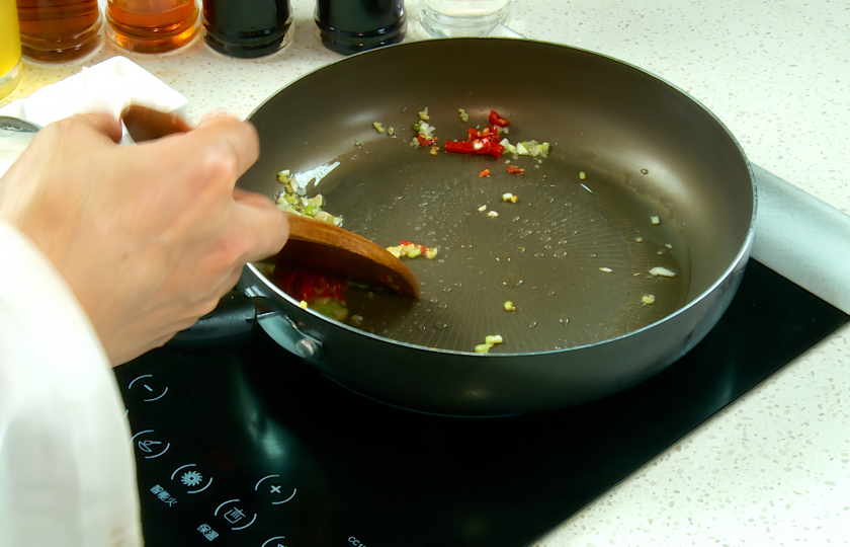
**The frying pan at x=525, y=237 — how wide is it in reality? Give it in centimeters. Answer in a sentence.**
Side to side, the width of the frying pan at x=525, y=237 is about 31 cm.

**Could you work out the distance between the pan handle at x=243, y=323 and the frying pan at x=525, y=237? Give it in centimeters. Answer in a sentence.**
The vector from the pan handle at x=243, y=323 to the frying pan at x=525, y=237 has a length of 18 cm.

**Verify: width of the pan handle at x=243, y=323 > 4.2 cm? Yes or no?**
No.

